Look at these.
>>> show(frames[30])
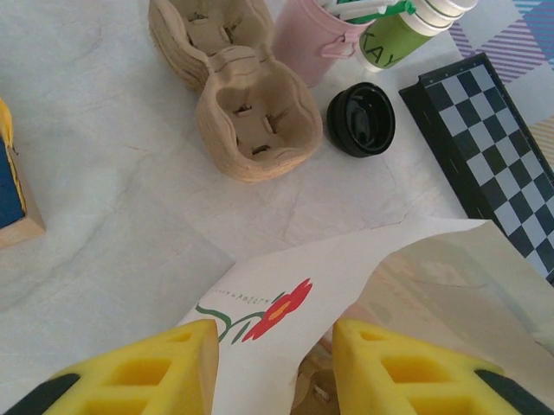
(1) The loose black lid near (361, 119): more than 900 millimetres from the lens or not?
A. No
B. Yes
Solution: A
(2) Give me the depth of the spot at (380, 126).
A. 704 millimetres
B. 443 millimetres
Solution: B
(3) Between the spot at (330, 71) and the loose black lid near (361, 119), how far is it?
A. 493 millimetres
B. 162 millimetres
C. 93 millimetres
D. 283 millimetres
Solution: C
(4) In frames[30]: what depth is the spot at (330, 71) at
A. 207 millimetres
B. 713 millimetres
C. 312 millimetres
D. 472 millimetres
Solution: D
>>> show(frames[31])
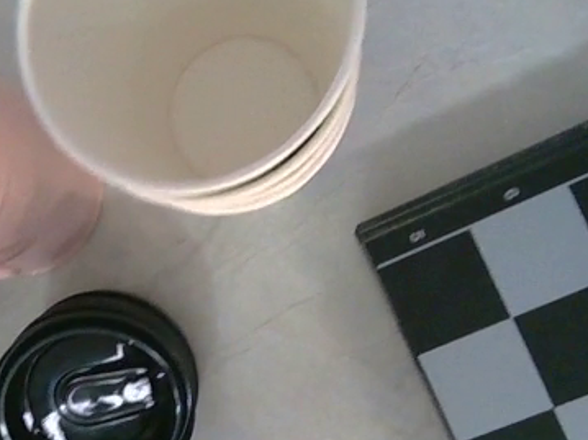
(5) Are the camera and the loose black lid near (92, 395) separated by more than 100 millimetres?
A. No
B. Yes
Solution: B
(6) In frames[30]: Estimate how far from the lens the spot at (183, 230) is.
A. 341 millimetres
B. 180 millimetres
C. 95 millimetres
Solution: A
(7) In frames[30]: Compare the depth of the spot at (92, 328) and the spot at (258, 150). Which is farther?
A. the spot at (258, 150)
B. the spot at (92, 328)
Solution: A
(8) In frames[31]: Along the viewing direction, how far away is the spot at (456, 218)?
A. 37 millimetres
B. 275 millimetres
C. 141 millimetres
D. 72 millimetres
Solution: B
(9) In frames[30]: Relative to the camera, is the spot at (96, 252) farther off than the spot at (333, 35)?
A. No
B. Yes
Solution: A
